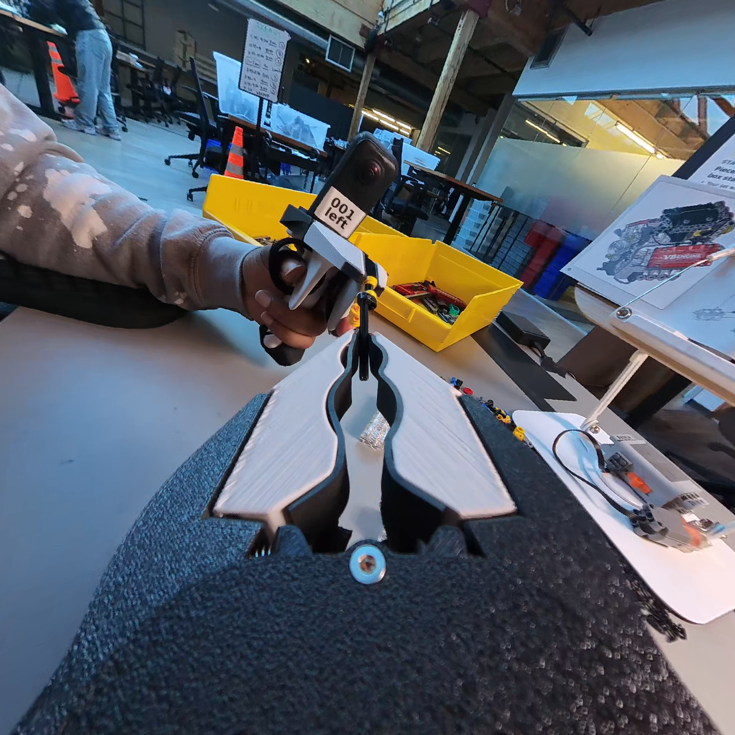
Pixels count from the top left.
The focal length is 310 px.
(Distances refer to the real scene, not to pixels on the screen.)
Compute the norm of the vector from the point at <424, 280> to the point at <604, 202>. about 4.4 meters
Compute the norm of the vector from the point at <172, 167> to the point at <180, 174>. about 0.3 meters
Compute the norm of the vector from the point at <503, 382> to the point at <709, 18>. about 5.1 meters
The point at <180, 174> vs the point at <550, 380>: is the first one farther from the camera? Write 1 for yes and 0 for no. 1
Can you tell me which is farther away, the point at <709, 18> or the point at <424, 280>? the point at <709, 18>
From this vantage point, how far off is the point at <172, 167>? about 3.6 meters
